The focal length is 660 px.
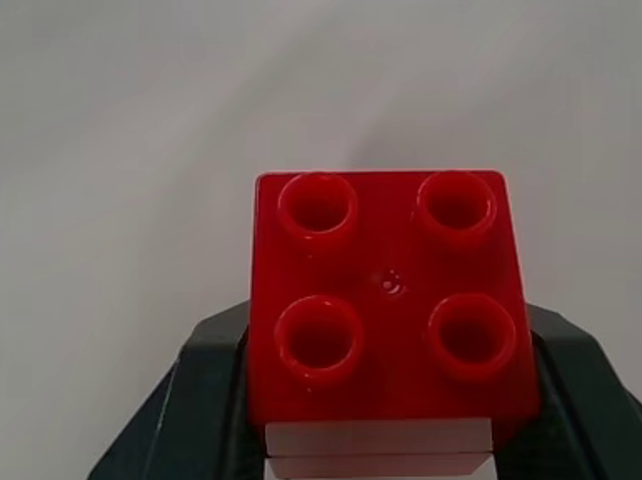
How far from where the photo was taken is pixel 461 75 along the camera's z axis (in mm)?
150

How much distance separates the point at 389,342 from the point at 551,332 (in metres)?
0.020

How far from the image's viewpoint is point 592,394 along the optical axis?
2.59 inches

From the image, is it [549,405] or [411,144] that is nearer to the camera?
[549,405]

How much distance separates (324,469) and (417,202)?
0.124 ft

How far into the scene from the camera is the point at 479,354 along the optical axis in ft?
0.231

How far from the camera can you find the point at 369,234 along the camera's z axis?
0.251 feet

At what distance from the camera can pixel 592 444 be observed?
0.061m

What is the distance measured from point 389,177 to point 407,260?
1.1cm

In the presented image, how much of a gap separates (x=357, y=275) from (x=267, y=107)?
0.080 m

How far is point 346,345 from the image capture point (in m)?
0.070

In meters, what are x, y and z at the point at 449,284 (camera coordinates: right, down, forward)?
(0.014, 0.005, 0.074)

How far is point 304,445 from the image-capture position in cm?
7.8

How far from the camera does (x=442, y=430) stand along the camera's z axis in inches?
2.83

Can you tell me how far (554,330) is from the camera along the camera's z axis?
0.251ft

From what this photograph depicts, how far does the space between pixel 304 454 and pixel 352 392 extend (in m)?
0.017

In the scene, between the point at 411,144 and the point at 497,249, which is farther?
the point at 411,144

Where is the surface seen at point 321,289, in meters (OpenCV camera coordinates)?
(0.000, 0.006, 0.074)

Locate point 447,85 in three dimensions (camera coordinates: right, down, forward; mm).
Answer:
(28, -35, 149)

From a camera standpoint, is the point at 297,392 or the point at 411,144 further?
the point at 411,144
